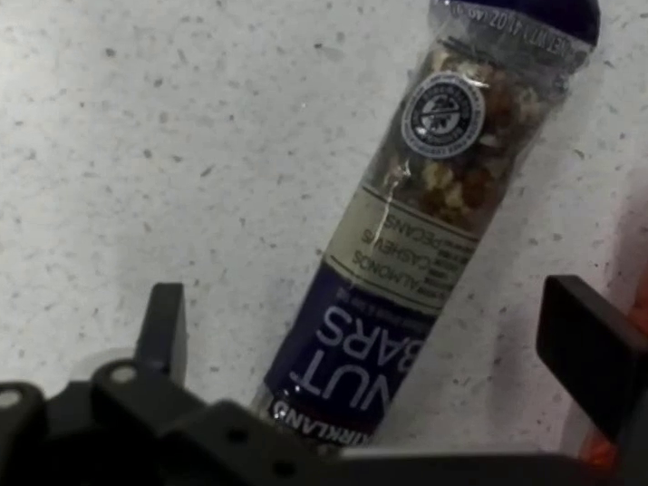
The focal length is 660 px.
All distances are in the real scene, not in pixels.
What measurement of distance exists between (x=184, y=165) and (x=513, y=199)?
0.303ft

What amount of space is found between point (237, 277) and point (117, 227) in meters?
0.036

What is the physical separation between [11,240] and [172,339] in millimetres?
69

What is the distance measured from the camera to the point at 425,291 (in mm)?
175

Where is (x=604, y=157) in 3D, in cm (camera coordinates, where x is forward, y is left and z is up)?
(19.5, -7.7, 2.4)

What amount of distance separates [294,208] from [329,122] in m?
0.025

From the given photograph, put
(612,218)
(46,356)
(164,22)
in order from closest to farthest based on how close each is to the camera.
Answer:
(164,22), (46,356), (612,218)

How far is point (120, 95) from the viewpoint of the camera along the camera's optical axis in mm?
160

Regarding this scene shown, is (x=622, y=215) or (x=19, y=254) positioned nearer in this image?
(x=19, y=254)

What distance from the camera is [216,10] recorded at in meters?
0.159

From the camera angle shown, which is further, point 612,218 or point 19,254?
point 612,218

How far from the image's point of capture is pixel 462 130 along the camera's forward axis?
16.4cm

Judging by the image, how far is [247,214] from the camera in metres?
0.178

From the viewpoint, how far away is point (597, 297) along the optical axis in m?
0.152

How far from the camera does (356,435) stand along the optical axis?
7.36 inches

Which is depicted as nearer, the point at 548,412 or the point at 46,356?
the point at 46,356

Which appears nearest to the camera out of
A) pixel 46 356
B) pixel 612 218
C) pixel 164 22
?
pixel 164 22

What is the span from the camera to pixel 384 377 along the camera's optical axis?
181mm

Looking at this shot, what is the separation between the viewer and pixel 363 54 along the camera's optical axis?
17.1 cm

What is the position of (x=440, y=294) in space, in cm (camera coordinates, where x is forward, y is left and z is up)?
(17.7, -3.0, -1.3)

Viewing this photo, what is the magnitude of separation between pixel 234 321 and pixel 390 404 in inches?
1.94

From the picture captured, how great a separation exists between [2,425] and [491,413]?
159 mm

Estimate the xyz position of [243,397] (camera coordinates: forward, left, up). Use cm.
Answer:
(19.6, 2.4, -4.6)
